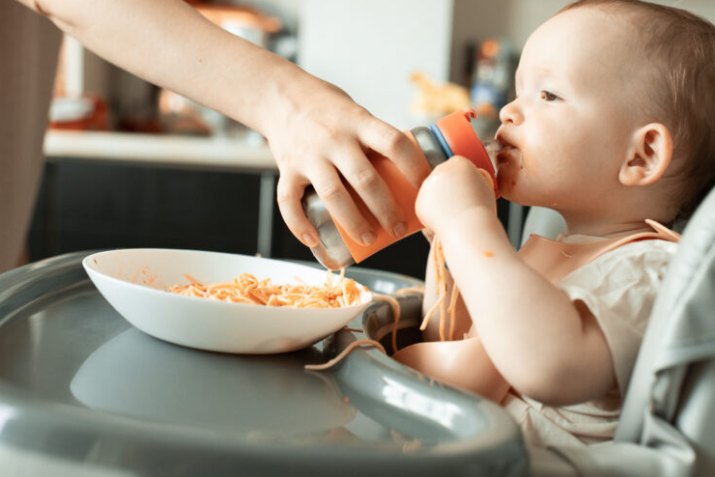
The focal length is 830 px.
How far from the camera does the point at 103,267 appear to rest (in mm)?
776

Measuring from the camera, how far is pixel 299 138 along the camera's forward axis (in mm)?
733

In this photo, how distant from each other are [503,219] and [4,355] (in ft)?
5.74

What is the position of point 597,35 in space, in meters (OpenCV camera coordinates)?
(0.25, -0.21, 0.84)

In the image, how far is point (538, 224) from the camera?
1017mm

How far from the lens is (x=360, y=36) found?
2.65 metres

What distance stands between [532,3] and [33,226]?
1.71 metres

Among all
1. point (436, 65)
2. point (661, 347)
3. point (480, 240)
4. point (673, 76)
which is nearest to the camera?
point (661, 347)

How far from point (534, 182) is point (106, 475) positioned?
54 centimetres

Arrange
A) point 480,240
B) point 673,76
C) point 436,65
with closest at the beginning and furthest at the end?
1. point 480,240
2. point 673,76
3. point 436,65

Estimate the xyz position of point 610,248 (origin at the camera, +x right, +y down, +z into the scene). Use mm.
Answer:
(242, 10, 784)

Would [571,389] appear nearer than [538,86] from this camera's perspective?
Yes

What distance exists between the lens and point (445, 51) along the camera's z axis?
265cm

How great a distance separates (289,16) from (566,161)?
7.06ft

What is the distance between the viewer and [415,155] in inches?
28.3

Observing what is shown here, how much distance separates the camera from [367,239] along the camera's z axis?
75 centimetres

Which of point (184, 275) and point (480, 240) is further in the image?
point (184, 275)

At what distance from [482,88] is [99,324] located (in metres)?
2.01

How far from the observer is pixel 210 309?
0.64 meters

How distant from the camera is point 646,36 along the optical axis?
0.84m

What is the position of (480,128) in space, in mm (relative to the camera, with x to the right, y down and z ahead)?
(340, -302, 2285)

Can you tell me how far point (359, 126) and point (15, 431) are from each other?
38cm

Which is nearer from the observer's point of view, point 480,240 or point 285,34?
point 480,240
